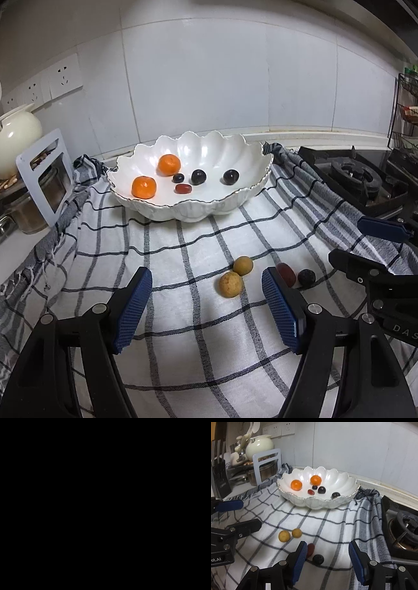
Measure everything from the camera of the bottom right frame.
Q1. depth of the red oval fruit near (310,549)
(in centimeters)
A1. about 18.6 centimeters

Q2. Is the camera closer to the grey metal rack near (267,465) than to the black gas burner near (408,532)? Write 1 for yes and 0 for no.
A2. 0

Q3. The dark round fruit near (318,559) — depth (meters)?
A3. about 0.170 meters

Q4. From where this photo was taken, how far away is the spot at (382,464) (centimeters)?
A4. about 34.5 centimeters

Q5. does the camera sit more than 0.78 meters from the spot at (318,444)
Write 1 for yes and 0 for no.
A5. 0

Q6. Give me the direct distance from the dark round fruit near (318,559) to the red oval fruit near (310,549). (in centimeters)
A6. about 2.5 centimeters

